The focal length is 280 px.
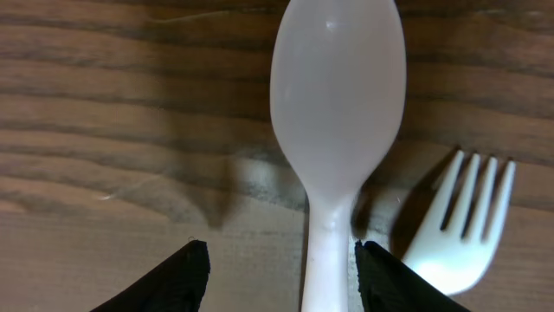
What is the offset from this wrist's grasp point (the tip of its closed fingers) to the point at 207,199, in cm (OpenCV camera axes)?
(-2.4, -1.9, 0.3)

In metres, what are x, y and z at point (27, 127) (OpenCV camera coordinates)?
(-0.083, -0.009, 0.091)

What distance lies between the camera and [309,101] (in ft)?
0.229

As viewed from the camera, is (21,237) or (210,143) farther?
(21,237)

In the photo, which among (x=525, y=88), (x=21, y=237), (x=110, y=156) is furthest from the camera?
(x=21, y=237)

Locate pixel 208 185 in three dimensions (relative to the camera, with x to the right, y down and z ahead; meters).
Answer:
(-0.024, 0.010, 0.095)

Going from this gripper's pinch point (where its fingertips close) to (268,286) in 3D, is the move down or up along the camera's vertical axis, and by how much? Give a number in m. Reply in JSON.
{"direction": "down", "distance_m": 0.020}

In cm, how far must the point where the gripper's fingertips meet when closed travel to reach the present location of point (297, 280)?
2.5

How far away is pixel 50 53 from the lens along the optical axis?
0.079 m

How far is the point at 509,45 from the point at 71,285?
0.187 m

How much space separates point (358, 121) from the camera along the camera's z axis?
7.0 centimetres

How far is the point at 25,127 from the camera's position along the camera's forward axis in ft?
0.300

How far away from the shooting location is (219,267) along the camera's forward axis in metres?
0.114

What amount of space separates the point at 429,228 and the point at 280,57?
0.067 meters

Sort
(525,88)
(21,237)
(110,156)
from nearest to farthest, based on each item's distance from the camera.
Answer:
(525,88) < (110,156) < (21,237)

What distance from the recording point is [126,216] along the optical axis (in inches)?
4.16

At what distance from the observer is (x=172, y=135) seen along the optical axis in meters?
0.087

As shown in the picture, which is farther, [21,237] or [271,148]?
[21,237]

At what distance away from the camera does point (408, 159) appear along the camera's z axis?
0.273ft

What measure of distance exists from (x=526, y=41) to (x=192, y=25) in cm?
8.1

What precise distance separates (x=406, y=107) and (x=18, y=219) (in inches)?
5.90

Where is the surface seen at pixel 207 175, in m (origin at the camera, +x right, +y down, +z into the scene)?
(-0.024, 0.006, 0.093)

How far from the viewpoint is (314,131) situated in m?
0.073

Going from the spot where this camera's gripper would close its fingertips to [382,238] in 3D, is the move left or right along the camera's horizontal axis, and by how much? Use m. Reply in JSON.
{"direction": "right", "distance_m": 0.037}

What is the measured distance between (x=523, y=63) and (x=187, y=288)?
0.352 ft

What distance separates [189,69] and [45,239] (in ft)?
0.335

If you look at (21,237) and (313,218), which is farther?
(21,237)
